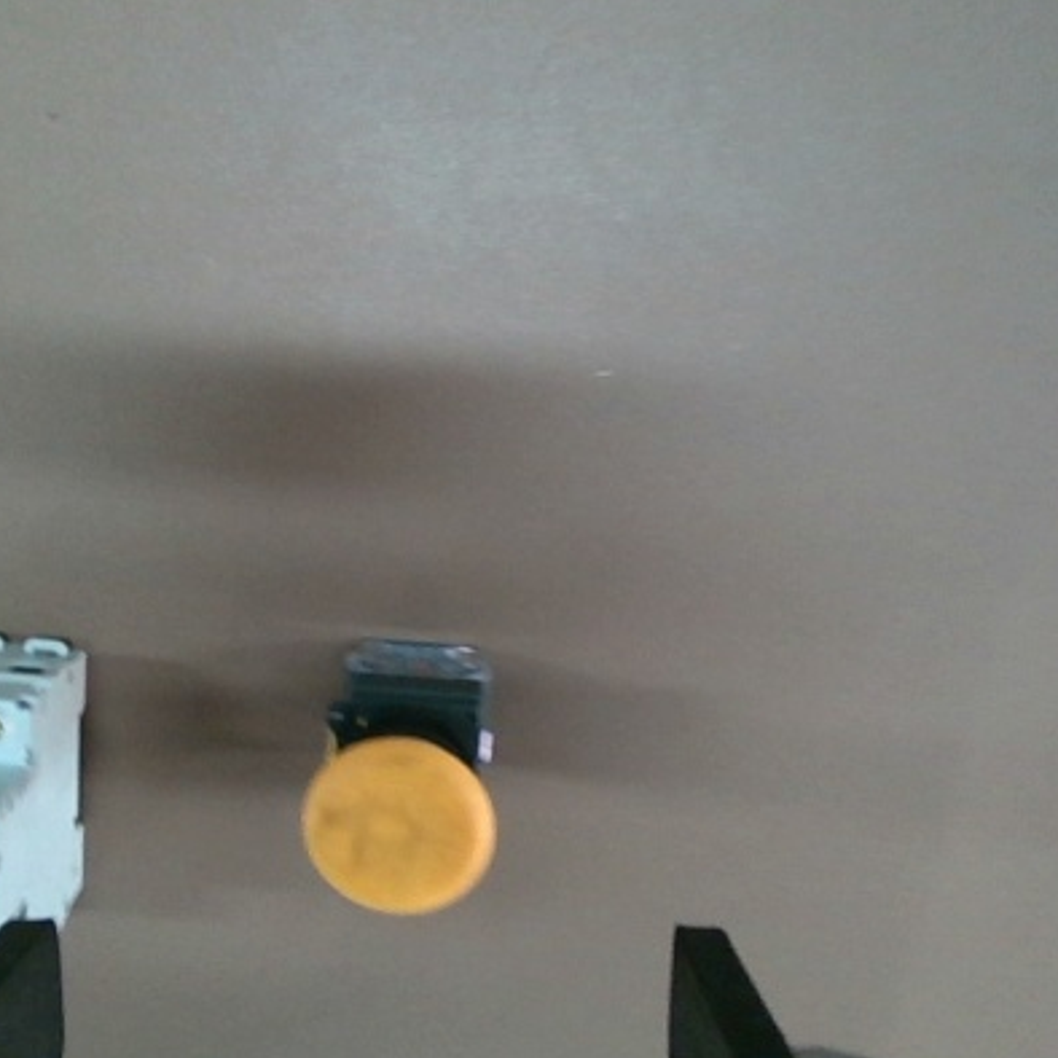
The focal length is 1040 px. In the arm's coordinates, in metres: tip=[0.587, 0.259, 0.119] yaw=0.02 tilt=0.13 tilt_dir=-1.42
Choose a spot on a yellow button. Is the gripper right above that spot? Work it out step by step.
Yellow button: pixel (398, 820)
Where the gripper would land: (384, 815)
Offset right in the image ≈ 0.003 m
Offset up in the image ≈ -0.001 m
Image right, in the arm's axes = (cos(yaw), sin(yaw)) = (cos(0.02), sin(0.02)) = (1.000, 0.020)
Image up, in the arm's axes = (-sin(yaw), cos(yaw)) = (-0.020, 1.000)
Move = offset right × image right + offset up × image up = 0.003 × (1.000, 0.020) + (-0.001) × (-0.020, 1.000) = (0.003, -0.001) m
Goal = tip + move = (0.587, 0.259) + (0.003, -0.001) = (0.590, 0.258) m
Length of the move = √(0.003² + (-0.001)²) = 0.003 m
Lined up (within 0.02 m)? 0.003 < 0.02, so yes
